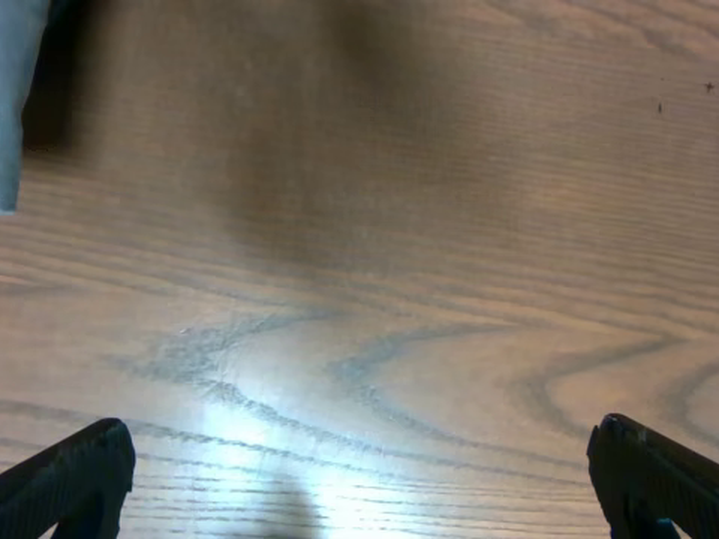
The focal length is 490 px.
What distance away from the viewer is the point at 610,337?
0.30 meters

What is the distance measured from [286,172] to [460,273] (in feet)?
0.38

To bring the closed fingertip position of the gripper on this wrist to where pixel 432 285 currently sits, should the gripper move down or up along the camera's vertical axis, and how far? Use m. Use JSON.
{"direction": "up", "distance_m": 0.025}

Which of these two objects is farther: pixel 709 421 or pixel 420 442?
pixel 709 421

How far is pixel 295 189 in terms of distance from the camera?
275mm

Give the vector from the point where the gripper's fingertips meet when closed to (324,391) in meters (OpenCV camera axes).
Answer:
(-0.020, 0.036, 0.183)

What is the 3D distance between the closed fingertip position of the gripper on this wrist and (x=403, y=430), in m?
0.20

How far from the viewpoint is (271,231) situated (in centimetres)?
27.4

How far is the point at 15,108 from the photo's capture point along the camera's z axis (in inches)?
7.35

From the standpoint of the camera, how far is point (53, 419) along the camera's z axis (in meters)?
0.26

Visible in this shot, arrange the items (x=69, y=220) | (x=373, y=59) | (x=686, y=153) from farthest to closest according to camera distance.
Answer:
(x=686, y=153)
(x=373, y=59)
(x=69, y=220)

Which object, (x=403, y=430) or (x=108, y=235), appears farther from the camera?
(x=403, y=430)

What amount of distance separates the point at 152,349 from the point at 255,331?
5.6 centimetres

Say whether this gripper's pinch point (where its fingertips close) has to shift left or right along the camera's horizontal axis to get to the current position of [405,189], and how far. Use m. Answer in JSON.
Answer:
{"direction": "right", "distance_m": 0.027}

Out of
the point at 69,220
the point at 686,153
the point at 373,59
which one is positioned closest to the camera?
the point at 69,220

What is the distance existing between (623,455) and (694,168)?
29.5 centimetres

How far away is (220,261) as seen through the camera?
0.886 feet

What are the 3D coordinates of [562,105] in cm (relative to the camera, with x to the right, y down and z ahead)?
(12.4, -10.0, 29.4)

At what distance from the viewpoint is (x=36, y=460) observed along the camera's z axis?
7.4 centimetres

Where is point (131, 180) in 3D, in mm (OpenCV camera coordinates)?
(-124, -48, 264)

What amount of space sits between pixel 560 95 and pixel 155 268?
25.9cm

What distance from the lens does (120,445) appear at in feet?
0.30

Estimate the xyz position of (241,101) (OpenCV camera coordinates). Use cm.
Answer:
(-6.5, -9.4, 27.1)

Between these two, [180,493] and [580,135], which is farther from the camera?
[580,135]

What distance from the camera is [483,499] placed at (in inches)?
11.40

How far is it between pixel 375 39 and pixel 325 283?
5.66 inches

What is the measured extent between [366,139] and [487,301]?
0.389 ft
